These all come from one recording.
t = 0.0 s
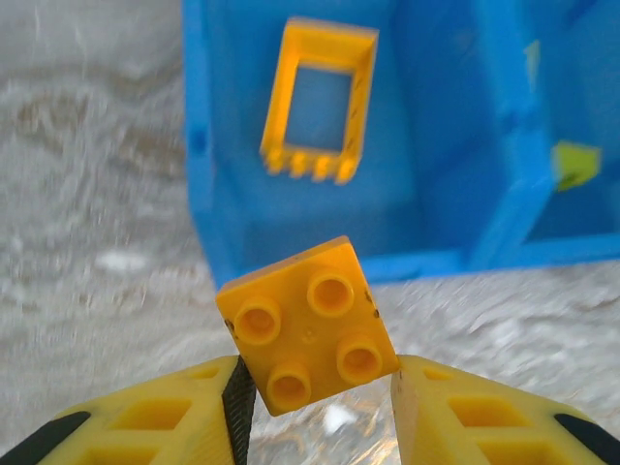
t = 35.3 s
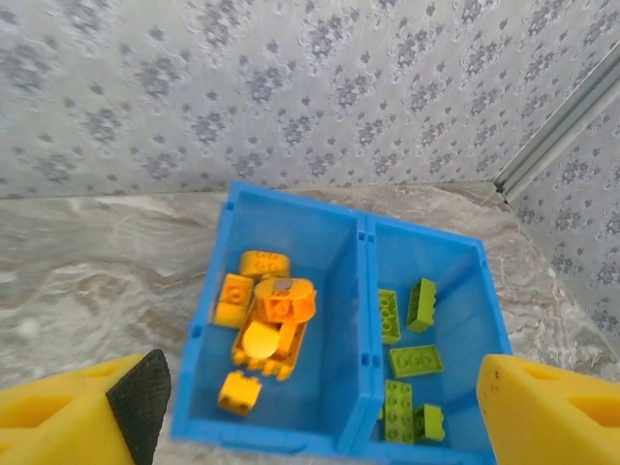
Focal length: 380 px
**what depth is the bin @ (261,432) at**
320mm.

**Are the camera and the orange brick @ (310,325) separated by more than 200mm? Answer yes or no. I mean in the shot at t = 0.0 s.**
No.

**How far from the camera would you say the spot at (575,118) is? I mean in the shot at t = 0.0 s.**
303mm.

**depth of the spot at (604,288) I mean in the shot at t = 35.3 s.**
641mm.

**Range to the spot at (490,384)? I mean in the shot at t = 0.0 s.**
72mm.

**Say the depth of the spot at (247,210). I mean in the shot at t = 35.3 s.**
425mm.

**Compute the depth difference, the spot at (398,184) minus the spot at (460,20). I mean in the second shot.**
227mm.

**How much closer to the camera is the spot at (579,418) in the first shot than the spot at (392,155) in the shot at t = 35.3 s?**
557mm.

